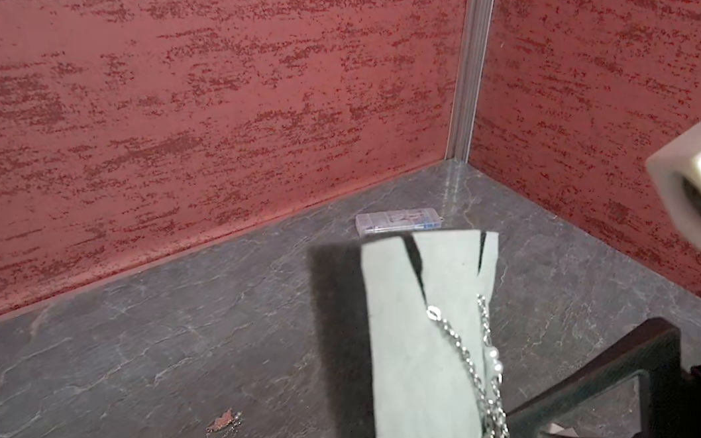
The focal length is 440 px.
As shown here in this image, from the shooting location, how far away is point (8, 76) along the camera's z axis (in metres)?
0.476

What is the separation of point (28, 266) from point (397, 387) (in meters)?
0.599

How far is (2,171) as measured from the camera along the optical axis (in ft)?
1.655

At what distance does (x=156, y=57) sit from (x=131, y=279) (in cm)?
23.9

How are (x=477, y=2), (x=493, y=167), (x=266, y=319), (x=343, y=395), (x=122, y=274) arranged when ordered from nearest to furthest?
(x=343, y=395)
(x=266, y=319)
(x=122, y=274)
(x=477, y=2)
(x=493, y=167)

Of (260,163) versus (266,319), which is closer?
(266,319)

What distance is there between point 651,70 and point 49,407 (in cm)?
78.8

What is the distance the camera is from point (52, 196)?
53.8 centimetres

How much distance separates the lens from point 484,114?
853 millimetres

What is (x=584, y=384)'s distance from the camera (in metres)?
0.158

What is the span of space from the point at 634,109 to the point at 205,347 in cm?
64.4

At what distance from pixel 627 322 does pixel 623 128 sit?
0.285 m

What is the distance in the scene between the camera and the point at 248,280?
1.903ft

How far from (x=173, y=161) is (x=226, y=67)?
12.4cm

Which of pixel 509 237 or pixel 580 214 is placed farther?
pixel 580 214

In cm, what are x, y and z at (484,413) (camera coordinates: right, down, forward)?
(3.2, 4.4, 9.9)

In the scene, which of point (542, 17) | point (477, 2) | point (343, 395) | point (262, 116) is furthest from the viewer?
point (477, 2)

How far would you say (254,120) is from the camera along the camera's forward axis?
24.99 inches

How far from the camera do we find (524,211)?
729 mm

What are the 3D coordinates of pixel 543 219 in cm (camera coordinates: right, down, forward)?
(32.3, 0.0, 71.0)

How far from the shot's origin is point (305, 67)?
2.118 feet

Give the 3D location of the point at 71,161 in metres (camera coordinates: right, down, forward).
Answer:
(-0.286, -0.052, 0.533)
